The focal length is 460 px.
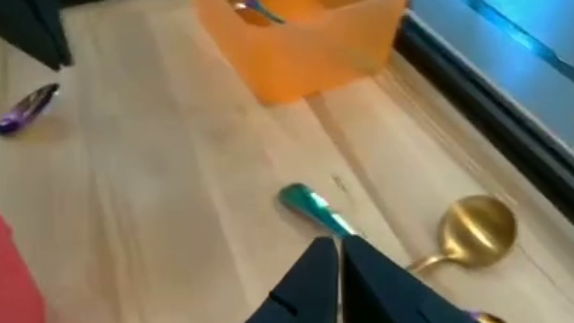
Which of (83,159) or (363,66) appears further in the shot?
(363,66)

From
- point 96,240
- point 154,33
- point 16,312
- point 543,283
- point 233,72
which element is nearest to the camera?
point 16,312

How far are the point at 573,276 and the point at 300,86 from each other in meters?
0.20

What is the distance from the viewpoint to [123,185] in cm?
29.3

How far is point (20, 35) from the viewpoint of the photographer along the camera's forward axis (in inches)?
8.40

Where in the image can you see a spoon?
(254, 12)

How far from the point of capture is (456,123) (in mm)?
322

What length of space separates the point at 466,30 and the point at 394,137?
2.01 metres

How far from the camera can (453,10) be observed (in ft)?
7.28

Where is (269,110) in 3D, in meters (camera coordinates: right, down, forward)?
(-0.013, -0.037, 0.339)

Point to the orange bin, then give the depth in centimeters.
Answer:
(299, 5), 44.4 centimeters

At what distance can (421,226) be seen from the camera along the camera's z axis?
262 mm

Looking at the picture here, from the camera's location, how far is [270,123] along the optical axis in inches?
12.98

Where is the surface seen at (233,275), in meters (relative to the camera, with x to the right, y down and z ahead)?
(-0.028, 0.060, 0.244)

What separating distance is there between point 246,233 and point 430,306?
0.657ft

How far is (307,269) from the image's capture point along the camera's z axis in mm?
84

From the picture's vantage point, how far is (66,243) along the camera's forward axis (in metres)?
0.26

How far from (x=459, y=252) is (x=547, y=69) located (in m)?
1.93

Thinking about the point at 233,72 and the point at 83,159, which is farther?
the point at 233,72
